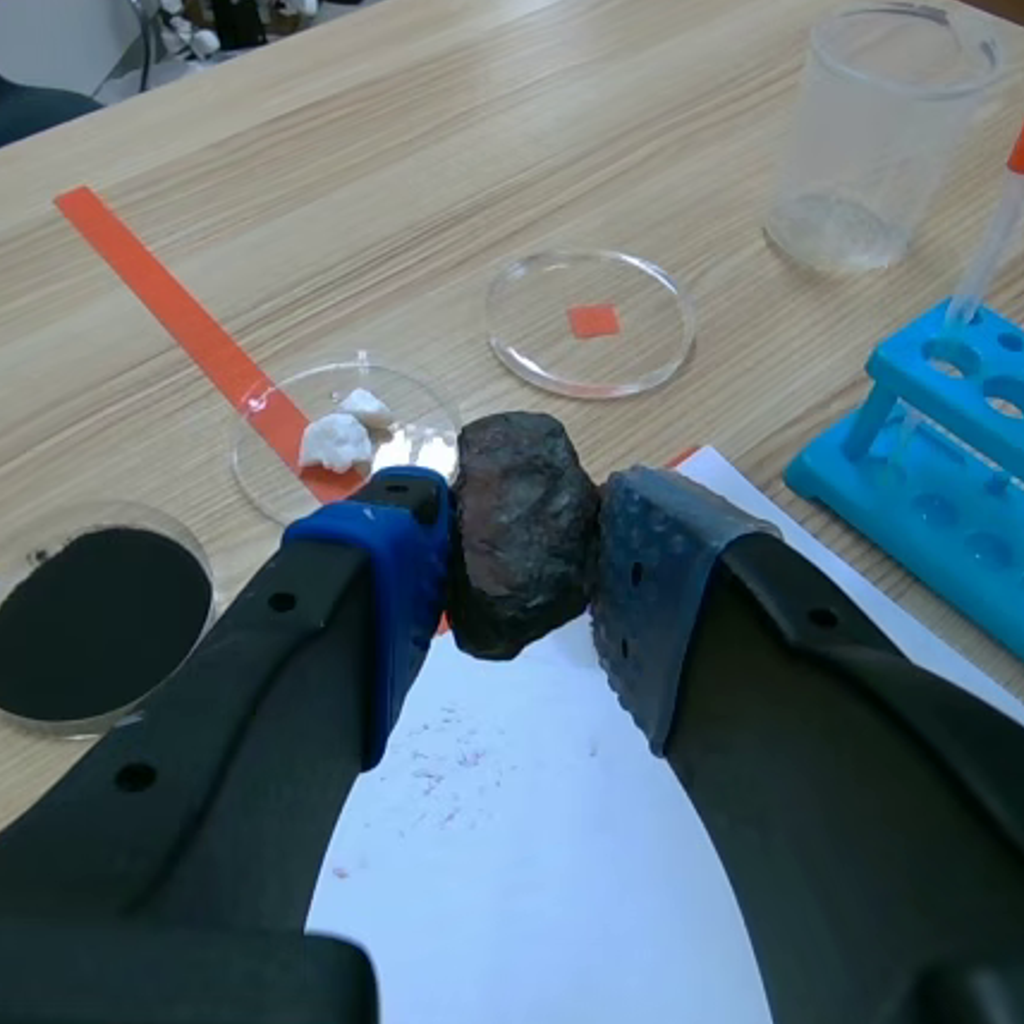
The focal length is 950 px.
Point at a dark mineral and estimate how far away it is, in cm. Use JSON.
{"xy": [529, 503], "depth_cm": 14.4}
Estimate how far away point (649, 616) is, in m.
0.131
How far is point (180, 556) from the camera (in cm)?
33.8
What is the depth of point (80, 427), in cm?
38.0
